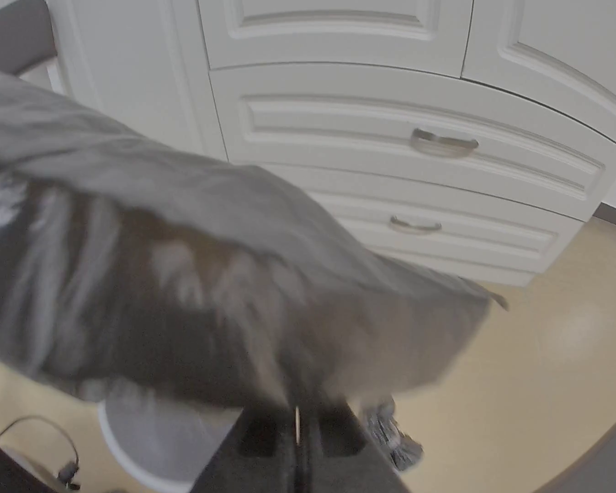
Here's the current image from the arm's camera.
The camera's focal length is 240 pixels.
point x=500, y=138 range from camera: 0.301 m.
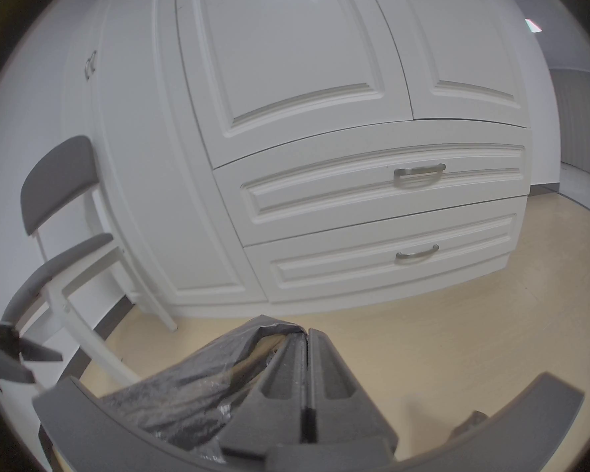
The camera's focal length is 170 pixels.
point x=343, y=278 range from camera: 0.401 m.
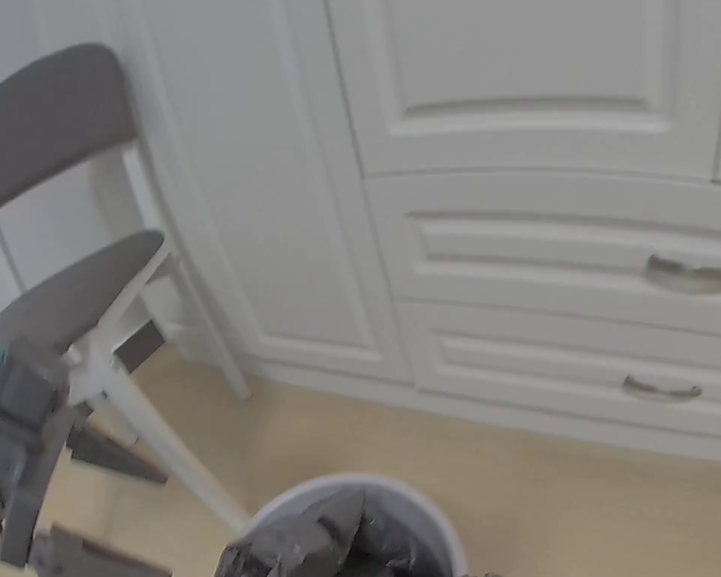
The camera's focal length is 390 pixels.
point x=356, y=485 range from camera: 0.350 m.
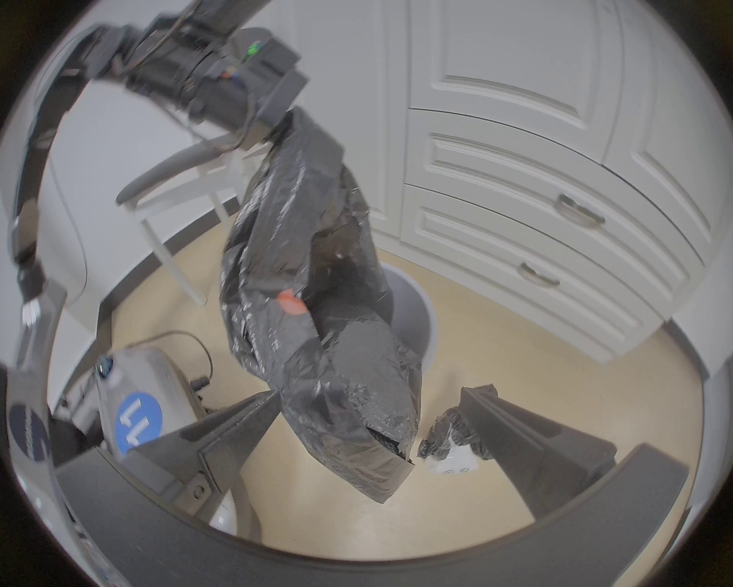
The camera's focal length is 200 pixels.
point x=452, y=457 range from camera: 0.264 m.
